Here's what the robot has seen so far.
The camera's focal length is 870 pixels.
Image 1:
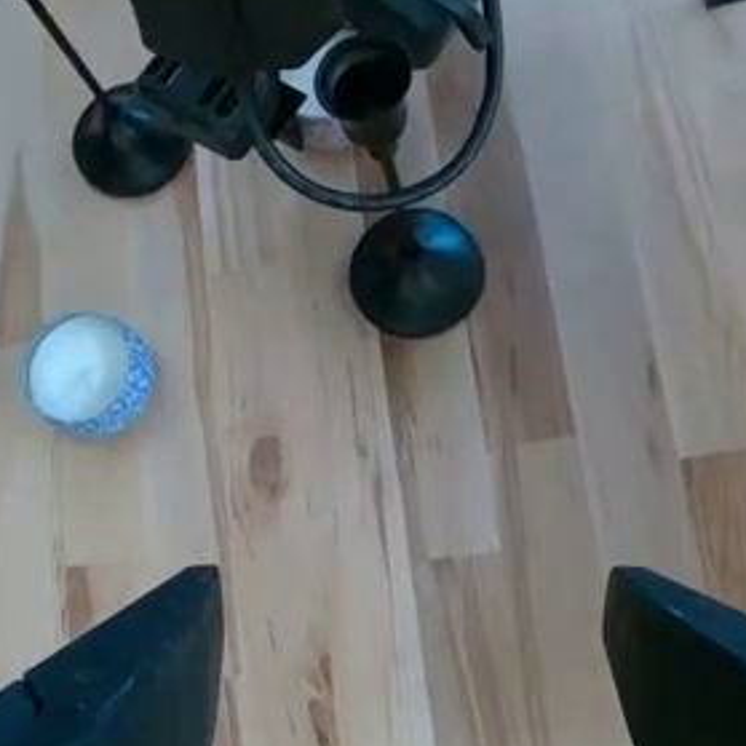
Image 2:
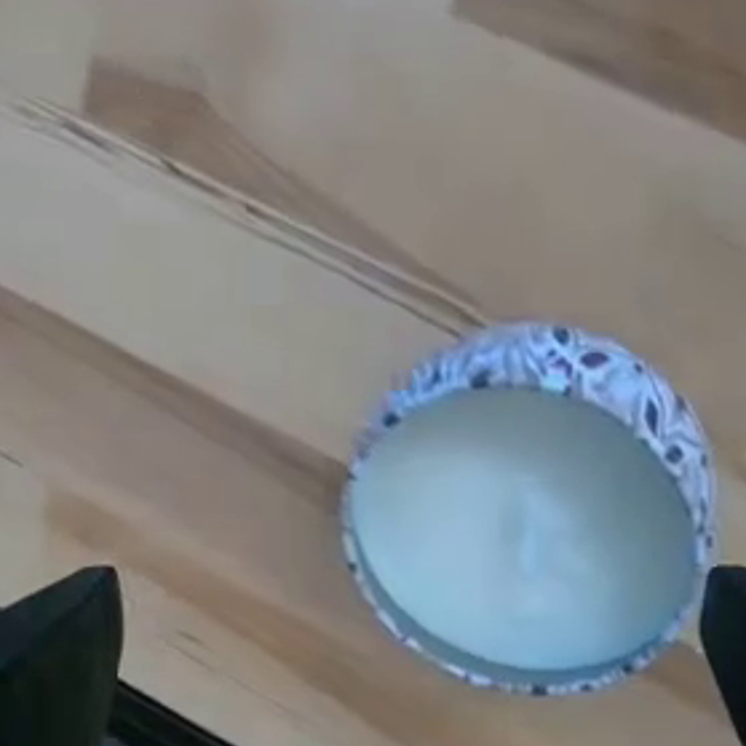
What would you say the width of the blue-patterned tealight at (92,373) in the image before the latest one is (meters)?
Somewhere near 0.064 meters.
